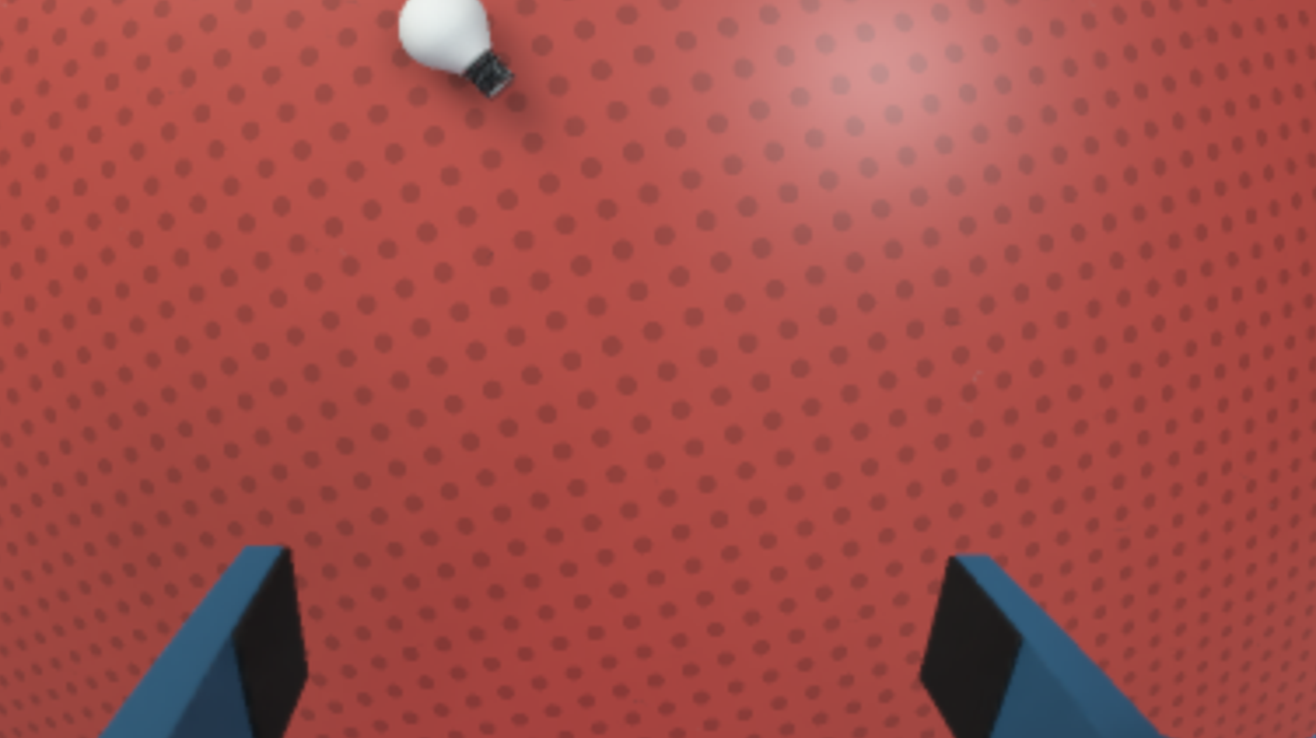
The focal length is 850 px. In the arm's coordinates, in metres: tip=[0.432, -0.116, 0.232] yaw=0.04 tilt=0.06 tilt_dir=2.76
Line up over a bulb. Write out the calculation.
Bulb: at (453, 36)
Spot straight below the gripper: (613, 312)
Error right in the picture ~ -0.056 m
Error up in the picture ~ 0.099 m
Picture right, in the arm's axes = (cos(yaw), sin(yaw)) = (cos(0.04), sin(0.04)) = (0.999, 0.040)
Picture up, in the arm's axes = (-sin(yaw), cos(yaw)) = (-0.040, 0.999)
Move = error right * picture right + error up * picture up = -0.056 * (0.999, 0.040) + 0.099 * (-0.040, 0.999) = (-0.060, 0.097) m
Target = tip + move = (0.432, -0.116) + (-0.060, 0.097) = (0.372, -0.019) m
Length of the move = sqrt((-0.060)**2 + 0.097**2) = 0.114 m
Already lined up (within 0.02 m)? 0.114 >= 0.02, so no
